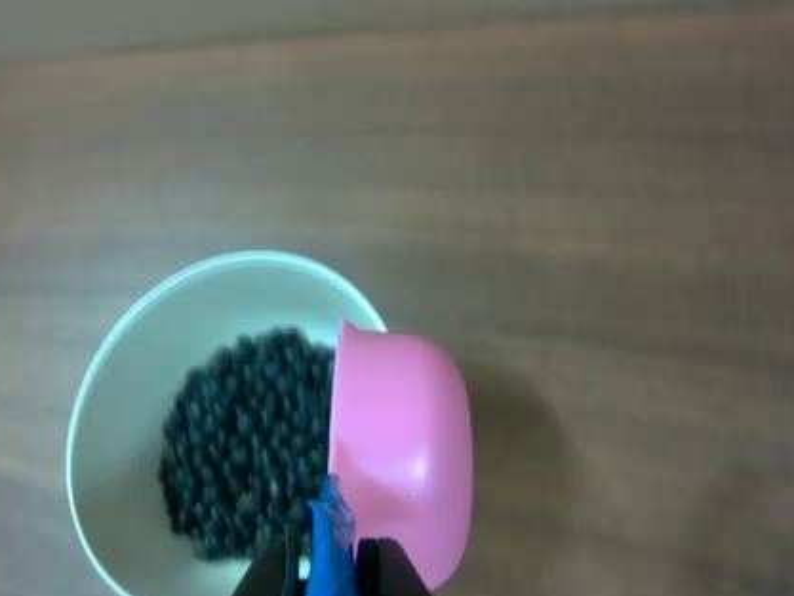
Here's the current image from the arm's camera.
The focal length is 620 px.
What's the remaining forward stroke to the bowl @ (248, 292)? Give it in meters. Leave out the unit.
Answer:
0.230
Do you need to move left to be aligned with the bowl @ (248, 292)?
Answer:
Yes
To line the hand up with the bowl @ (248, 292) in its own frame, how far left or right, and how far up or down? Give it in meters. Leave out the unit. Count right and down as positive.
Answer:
[-0.047, 0.039]
